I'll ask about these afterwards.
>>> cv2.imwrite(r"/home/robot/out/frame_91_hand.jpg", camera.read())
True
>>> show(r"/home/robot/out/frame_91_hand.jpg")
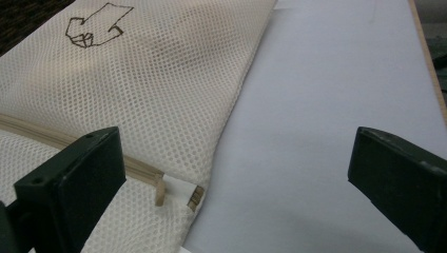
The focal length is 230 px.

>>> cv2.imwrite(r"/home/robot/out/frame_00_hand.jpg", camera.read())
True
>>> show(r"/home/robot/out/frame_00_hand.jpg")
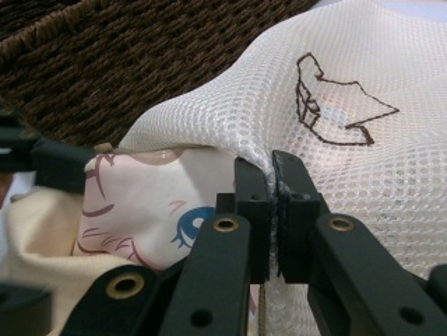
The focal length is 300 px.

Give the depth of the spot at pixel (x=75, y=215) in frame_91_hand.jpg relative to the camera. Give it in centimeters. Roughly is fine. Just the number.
6

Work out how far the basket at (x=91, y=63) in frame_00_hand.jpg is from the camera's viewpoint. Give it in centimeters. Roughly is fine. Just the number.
23

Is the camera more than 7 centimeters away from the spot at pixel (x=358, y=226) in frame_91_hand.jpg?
Yep.

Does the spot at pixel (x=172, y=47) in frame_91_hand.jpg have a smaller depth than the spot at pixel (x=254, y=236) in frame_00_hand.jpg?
Nope.

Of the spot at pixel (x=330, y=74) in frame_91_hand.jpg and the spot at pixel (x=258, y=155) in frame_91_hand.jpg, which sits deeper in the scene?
spot at pixel (x=330, y=74) in frame_91_hand.jpg

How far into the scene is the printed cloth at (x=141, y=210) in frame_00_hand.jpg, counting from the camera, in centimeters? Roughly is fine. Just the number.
12

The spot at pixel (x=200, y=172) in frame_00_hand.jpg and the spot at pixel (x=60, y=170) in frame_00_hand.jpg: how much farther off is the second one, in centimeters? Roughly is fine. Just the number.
3

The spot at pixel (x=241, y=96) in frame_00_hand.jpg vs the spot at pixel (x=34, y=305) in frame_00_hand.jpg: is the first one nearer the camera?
Nope.

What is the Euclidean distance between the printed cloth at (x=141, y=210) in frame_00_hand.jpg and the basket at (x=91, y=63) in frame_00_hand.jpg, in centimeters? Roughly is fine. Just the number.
16

